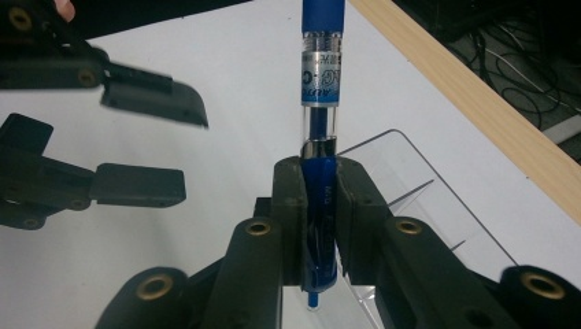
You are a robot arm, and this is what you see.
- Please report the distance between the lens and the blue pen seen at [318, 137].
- 9.1 centimeters
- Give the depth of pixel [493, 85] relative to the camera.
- 131.5 centimeters
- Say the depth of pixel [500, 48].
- 144.5 centimeters
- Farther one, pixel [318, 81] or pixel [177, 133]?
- pixel [177, 133]
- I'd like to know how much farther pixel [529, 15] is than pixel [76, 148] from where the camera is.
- 123.5 centimeters
